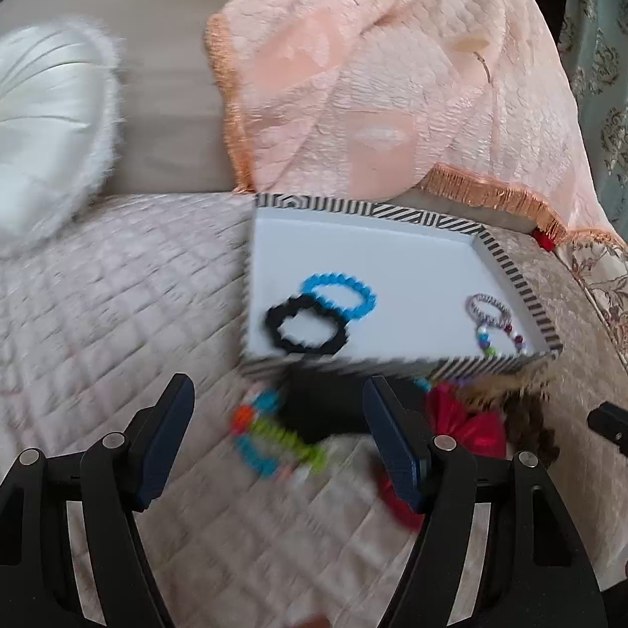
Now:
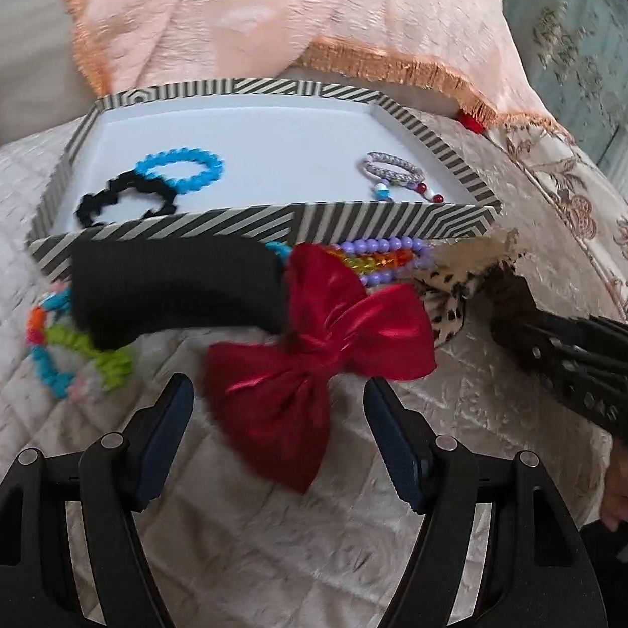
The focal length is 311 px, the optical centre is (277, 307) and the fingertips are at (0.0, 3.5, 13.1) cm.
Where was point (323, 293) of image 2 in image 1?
[448, 419]
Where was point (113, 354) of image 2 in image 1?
[311, 449]
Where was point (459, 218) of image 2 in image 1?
[533, 361]
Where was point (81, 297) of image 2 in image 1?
[291, 410]
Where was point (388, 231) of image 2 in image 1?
[487, 372]
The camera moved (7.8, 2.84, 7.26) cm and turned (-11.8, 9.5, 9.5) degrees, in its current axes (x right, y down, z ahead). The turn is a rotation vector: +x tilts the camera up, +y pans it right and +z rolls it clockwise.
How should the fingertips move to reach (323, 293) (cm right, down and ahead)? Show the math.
In image 1: (448, 419)
Lens distortion: too large to triangulate
Depth by eye ≈ 13.6 cm
Right of the camera = (x - centre x) * depth / focal length = (323 - 277) * 13.6 / 311 = 2.0 cm
Down from the camera = (y - centre y) * depth / focal length = (293 - 307) * 13.6 / 311 = -0.6 cm
From the fingertips = (right, down, depth) - fingertips = (2.0, -0.6, 13.6) - (0.0, 3.5, 13.1) = (2.0, -4.1, 0.5) cm
Would the fingertips close on that exact spot? no
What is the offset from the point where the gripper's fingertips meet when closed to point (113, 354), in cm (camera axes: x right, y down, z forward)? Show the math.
In image 1: (311, 449)
Lens distortion: too large to triangulate
Depth by eye ≈ 12.6 cm
Right of the camera ≈ -7.4 cm
Down from the camera ≈ 2.1 cm
From the fingertips = (right, down, depth) - fingertips = (-7.4, 2.1, 12.6) - (0.0, 3.5, 13.1) = (-7.4, -1.4, -0.5) cm
Would the fingertips close on that exact spot? no
